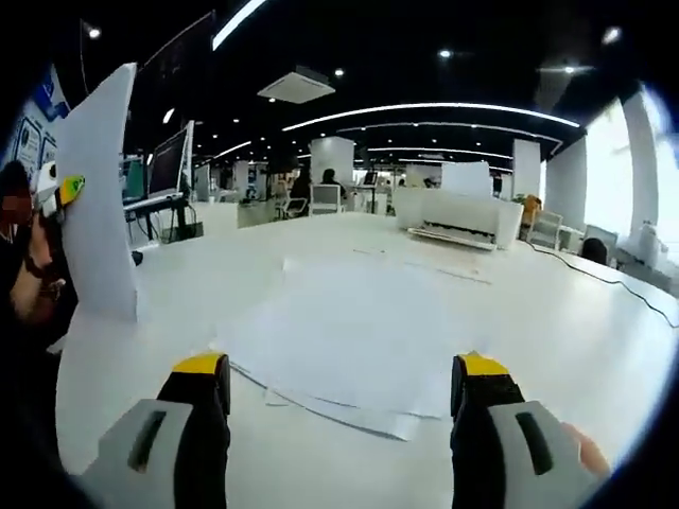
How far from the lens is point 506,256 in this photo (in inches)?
18.82

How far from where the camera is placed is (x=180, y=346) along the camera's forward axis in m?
0.165

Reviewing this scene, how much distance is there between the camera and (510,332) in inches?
7.46

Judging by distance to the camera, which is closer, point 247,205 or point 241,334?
point 241,334

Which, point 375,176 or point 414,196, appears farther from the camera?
point 375,176

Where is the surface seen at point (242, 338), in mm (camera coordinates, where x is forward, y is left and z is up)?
(192, 94, -79)

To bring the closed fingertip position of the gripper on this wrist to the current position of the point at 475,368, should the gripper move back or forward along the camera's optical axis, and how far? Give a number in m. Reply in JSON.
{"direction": "back", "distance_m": 0.047}

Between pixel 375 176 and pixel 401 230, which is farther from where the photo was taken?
pixel 375 176

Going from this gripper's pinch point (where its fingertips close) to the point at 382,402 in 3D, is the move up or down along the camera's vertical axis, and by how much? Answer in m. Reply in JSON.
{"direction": "down", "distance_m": 0.046}

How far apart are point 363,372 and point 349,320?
3.01 inches

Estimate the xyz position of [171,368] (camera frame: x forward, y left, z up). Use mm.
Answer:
(135, 147, -97)

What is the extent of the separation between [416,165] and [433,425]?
220.81 inches

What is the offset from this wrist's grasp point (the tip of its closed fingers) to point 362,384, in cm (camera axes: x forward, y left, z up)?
(2.0, -0.6, -4.0)

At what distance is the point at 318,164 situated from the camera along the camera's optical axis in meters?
5.331

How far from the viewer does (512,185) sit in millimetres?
4011

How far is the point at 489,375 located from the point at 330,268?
32.1cm

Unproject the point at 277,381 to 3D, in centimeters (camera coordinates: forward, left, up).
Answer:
(14.7, 4.8, -9.5)

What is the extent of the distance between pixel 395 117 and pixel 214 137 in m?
4.604

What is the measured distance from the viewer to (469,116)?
3.562 metres

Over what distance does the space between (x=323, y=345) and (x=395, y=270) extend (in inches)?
8.63

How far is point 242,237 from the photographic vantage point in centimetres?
60.1

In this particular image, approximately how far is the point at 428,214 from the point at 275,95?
11.520ft

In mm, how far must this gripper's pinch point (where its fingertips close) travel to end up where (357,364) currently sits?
53

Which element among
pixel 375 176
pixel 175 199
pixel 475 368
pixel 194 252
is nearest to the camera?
pixel 475 368

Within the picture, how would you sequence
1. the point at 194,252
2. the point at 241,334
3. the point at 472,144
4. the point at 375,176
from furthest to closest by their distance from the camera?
1. the point at 472,144
2. the point at 375,176
3. the point at 194,252
4. the point at 241,334

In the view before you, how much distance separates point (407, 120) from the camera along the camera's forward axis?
447.1cm

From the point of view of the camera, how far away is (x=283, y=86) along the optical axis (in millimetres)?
2486
